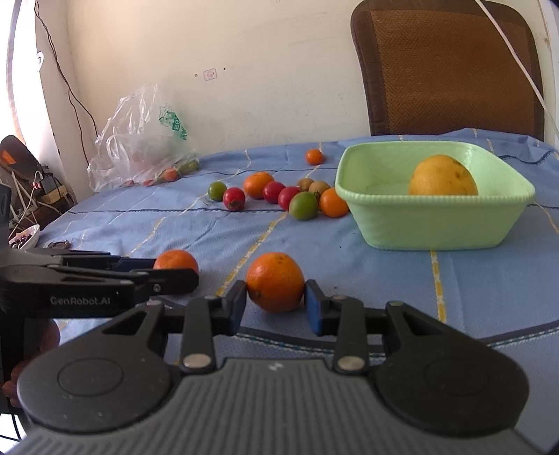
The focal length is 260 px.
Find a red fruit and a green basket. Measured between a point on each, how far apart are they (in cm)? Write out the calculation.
Red fruit: pixel (286, 195), depth ≈ 28.7 cm
Green basket: pixel (373, 174), depth ≈ 30.3 cm
Gap across the image ≈ 11.4 cm
Depth gap = 30.3 − 28.7 = 1.6 cm
Distance = √(gap across the image² + depth gap²) = √(11.4² + 1.6²) = 11.5 cm
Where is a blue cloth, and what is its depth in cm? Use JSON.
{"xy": [486, 305], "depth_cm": 12.1}
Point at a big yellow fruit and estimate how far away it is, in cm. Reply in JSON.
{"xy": [439, 176], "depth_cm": 16.8}
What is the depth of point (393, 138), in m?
0.401
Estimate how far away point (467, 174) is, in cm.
16.6
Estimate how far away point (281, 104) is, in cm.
49.3
